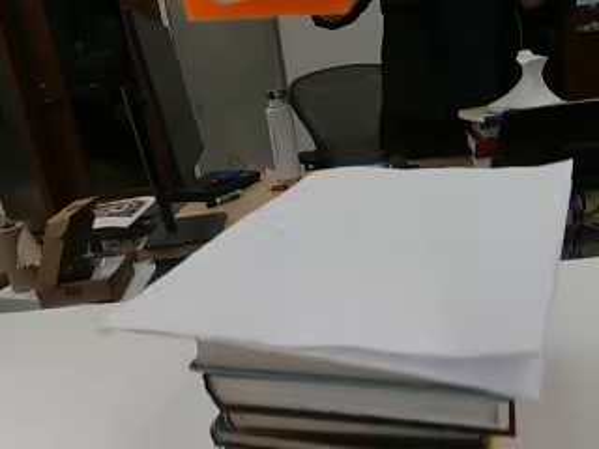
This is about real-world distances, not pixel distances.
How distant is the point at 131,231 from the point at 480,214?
1.38 metres

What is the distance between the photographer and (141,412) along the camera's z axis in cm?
48.4

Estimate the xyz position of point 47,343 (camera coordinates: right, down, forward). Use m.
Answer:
(-0.278, 0.130, 0.626)

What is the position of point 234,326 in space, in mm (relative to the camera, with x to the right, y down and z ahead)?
(-33, 50, 277)

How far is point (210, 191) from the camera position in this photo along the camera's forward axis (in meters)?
1.40

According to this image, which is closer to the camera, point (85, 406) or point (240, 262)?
point (240, 262)

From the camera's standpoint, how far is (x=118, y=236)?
5.303 ft

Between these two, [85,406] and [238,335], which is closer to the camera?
[238,335]

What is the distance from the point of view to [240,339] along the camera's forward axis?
0.870ft

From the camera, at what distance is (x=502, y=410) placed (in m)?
0.26

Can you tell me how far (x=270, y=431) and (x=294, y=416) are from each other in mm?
25

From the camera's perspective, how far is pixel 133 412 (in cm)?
48.6

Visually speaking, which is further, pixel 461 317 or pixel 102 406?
pixel 102 406

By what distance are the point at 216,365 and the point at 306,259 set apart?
3.18 inches

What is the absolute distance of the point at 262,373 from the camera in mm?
295

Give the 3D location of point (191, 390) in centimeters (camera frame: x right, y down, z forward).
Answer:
(-9.6, 14.5, 49.9)

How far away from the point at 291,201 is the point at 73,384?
283 mm

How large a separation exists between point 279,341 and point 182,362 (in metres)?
0.32

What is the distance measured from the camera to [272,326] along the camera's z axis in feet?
0.89

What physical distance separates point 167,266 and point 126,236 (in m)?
0.47

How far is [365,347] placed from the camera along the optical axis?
247 mm
